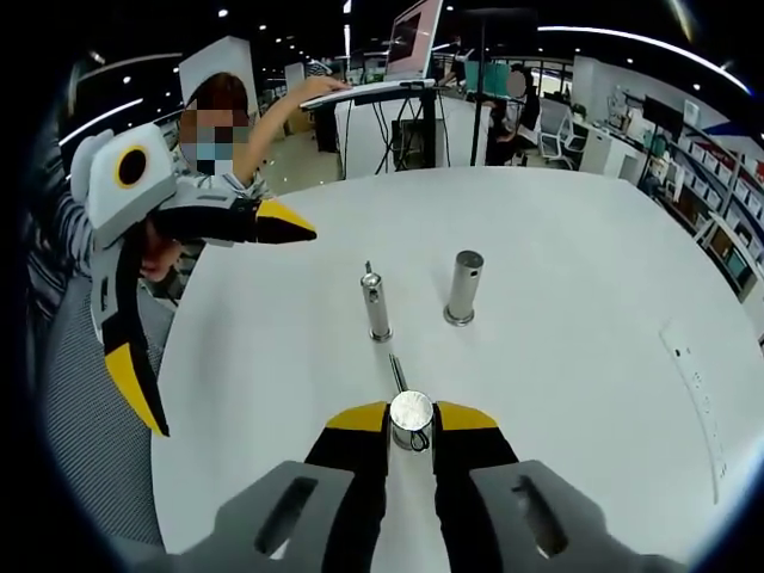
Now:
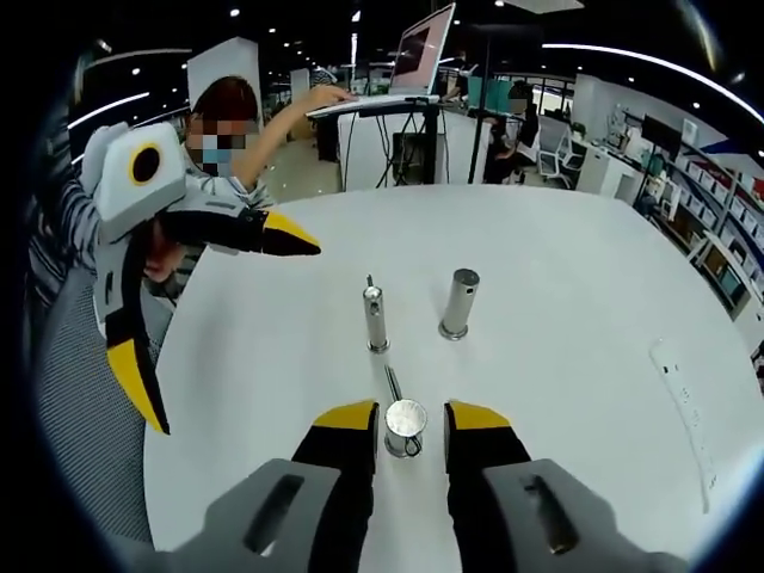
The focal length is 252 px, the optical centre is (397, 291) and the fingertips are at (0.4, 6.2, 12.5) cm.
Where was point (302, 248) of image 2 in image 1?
[298, 234]
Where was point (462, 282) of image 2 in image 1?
[465, 265]
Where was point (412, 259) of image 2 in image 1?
[413, 244]
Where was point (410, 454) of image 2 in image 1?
[416, 448]
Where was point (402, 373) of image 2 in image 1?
[407, 361]
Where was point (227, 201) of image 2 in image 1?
[218, 193]
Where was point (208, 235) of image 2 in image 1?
[202, 230]
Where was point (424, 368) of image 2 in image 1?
[429, 355]
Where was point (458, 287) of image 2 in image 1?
[461, 271]
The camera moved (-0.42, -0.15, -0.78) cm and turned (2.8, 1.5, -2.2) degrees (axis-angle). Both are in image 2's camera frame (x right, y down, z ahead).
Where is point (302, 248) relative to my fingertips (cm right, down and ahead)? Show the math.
Match in image 1: (298, 234)
Lens distortion: small
Corrected for the turn = (298, 234) rotated by (-2.8, -1.5, 2.2) degrees = (293, 242)
Shift in x = 293 - 302 = -9 px, too small to triangulate
Depth by eye ≈ 17.9 cm
Right of the camera ≈ -7.2 cm
Down from the camera ≈ -3.2 cm
From the fingertips = (right, down, depth) - fingertips = (-7.2, -3.2, 17.9) - (0.4, 6.2, 12.5) = (-7.6, -9.4, 5.4) cm
If I closed now, would that point be between the fingertips? no
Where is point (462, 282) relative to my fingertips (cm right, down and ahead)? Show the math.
Match in image 1: (465, 265)
Lens distortion: small
Corrected for the turn = (465, 265) rotated by (-2.8, -1.5, 2.2) degrees = (458, 280)
Shift in x = 458 - 462 = -4 px, too small to triangulate
Depth by eye ≈ 17.9 cm
Right of the camera = (x - centre x) × depth / focal length = (462 - 397) × 17.9 / 252 = 4.6 cm
Down from the camera = (y - centre y) × depth / focal length = (282 - 291) × 17.9 / 252 = -0.6 cm
From the fingertips = (right, down, depth) - fingertips = (4.6, -0.6, 17.9) - (0.4, 6.2, 12.5) = (4.2, -6.8, 5.4) cm
If I closed now, would that point be between the fingertips? no
